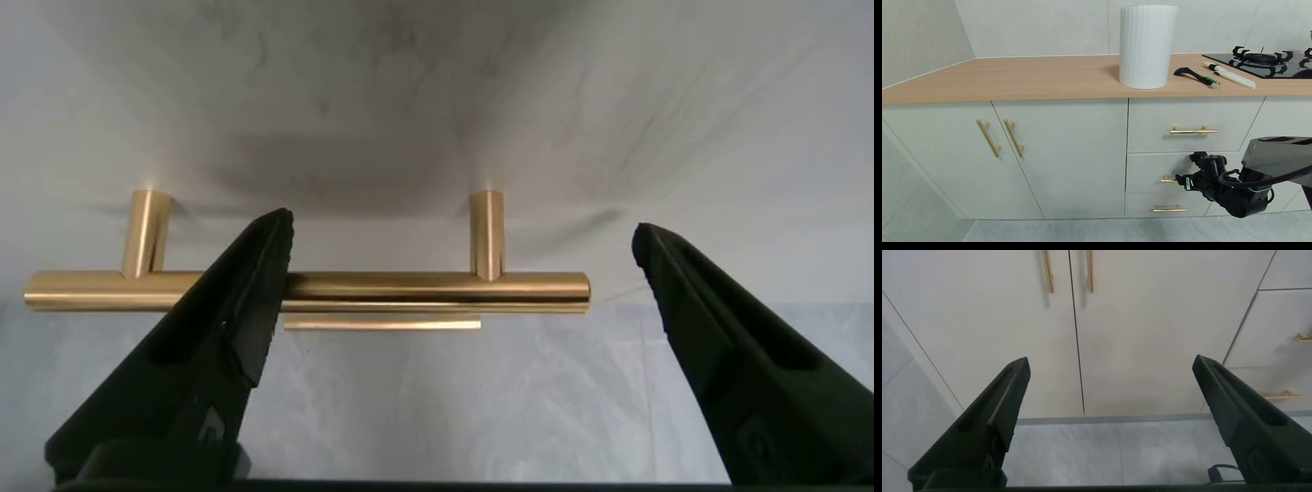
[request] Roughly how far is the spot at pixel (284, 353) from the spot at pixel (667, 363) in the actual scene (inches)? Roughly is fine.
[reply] 17 inches
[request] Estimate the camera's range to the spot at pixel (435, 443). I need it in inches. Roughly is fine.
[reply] 19 inches
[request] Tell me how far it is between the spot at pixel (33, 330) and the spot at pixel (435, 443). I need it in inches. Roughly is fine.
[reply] 19 inches
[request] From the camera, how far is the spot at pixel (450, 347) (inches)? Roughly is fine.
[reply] 20 inches
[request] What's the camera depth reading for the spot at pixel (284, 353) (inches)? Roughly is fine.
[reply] 20 inches
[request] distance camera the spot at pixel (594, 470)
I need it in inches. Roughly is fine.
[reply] 19 inches
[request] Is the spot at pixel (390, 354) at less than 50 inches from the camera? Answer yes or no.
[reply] yes
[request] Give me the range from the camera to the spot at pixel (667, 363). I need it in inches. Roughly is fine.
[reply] 20 inches
